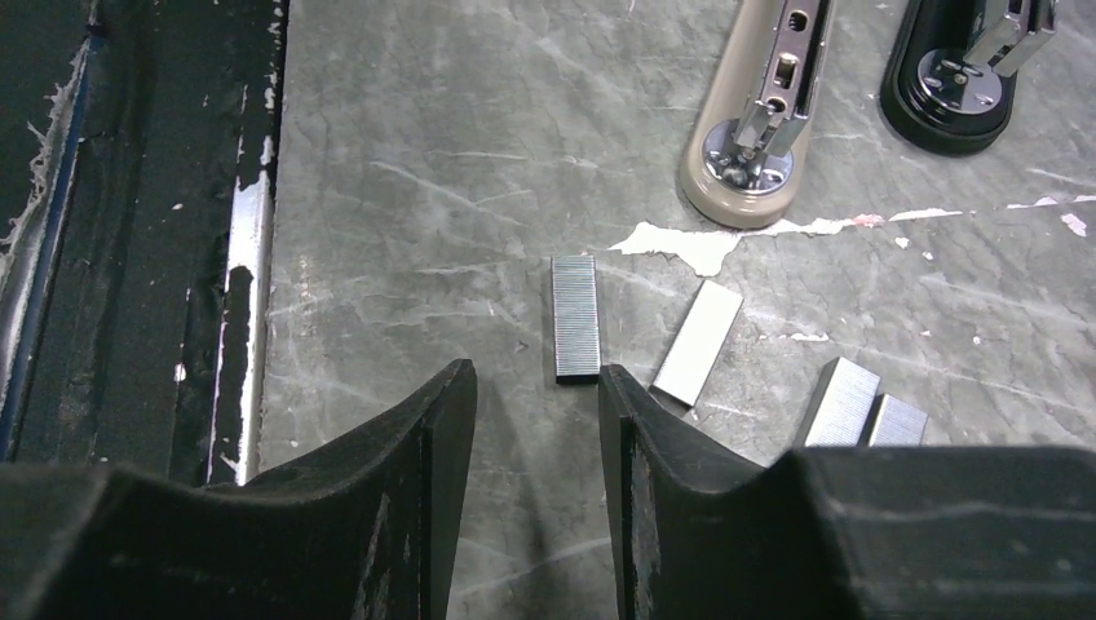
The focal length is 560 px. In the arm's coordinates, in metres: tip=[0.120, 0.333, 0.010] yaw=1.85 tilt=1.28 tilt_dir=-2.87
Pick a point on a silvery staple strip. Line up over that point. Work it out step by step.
Silvery staple strip: pixel (698, 342)
Going straight down, the gripper lands at: (536, 383)
Error right in the picture: about 0.045 m
Error up in the picture: about 0.011 m
Picture right, in the arm's axes = (cos(yaw), sin(yaw)) = (cos(1.85), sin(1.85)) = (-0.276, 0.961)
Picture up, in the arm's axes = (-sin(yaw), cos(yaw)) = (-0.961, -0.276)
Move = error right * picture right + error up * picture up = 0.045 * (-0.276, 0.961) + 0.011 * (-0.961, -0.276) = (-0.023, 0.040) m
New position = tip + move = (0.120, 0.333) + (-0.023, 0.040) = (0.097, 0.373) m
Distance to move = sqrt((-0.023)^2 + 0.040^2) = 0.046 m
Lined up before moving (within 0.02 m)? 0.046 >= 0.02, so no
